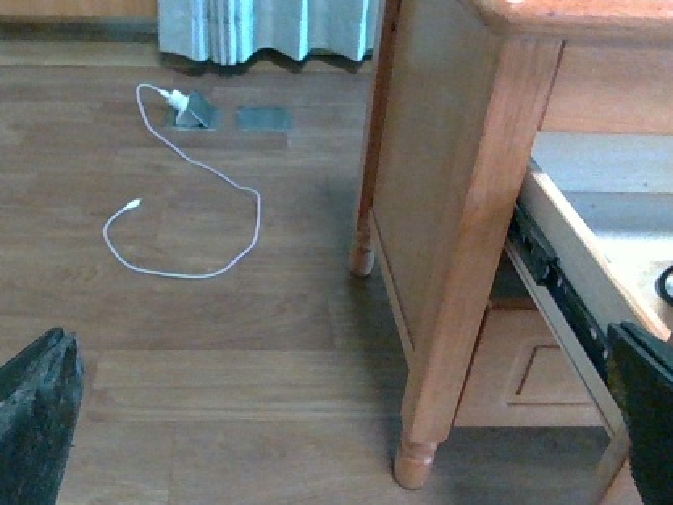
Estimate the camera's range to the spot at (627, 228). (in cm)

~55.9 cm.

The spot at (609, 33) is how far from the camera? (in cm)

~38.5 cm.

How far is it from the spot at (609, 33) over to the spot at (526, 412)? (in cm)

~36.0 cm.

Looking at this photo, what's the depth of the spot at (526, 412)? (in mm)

~617 mm.

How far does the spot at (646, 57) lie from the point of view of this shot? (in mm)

~411 mm.

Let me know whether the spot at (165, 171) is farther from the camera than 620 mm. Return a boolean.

True

